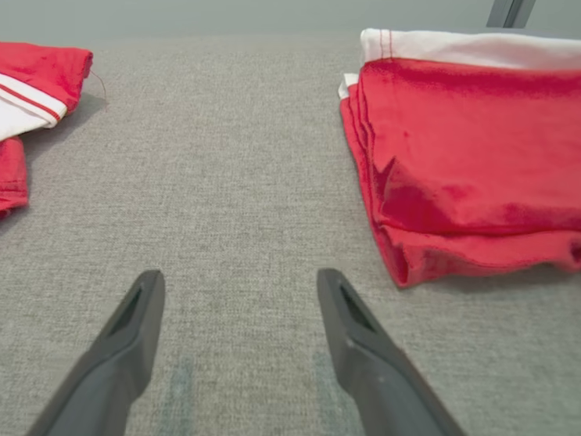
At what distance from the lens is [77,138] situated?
0.22m

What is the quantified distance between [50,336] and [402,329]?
12.6cm

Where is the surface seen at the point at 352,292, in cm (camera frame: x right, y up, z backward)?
(1.5, -1.8, -9.2)

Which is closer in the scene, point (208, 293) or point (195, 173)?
point (208, 293)

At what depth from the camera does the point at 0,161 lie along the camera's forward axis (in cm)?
18.1

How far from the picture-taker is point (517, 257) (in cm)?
13.2

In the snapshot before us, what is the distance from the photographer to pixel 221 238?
0.16 meters

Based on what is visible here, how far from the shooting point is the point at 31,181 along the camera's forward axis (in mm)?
189

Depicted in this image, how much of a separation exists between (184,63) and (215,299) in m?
0.22

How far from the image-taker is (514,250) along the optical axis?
0.13 metres

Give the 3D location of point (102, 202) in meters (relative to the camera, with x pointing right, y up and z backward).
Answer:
(-0.089, 0.008, -0.176)

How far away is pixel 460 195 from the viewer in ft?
0.48

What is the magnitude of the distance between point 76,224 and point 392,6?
62.9 centimetres

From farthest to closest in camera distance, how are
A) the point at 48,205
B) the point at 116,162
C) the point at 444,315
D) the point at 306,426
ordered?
the point at 116,162
the point at 48,205
the point at 444,315
the point at 306,426

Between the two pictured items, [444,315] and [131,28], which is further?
[131,28]

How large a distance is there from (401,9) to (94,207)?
624 mm

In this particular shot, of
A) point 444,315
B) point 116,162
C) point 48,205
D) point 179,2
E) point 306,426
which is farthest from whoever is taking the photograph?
point 179,2

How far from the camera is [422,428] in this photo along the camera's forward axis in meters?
0.06

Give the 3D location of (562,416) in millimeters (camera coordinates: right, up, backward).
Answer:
(83, -60, -117)

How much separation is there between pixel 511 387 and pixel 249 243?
103mm

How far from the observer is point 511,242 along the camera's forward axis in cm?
13.8

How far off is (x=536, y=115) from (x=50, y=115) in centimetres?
25.9

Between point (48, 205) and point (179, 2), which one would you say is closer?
point (48, 205)
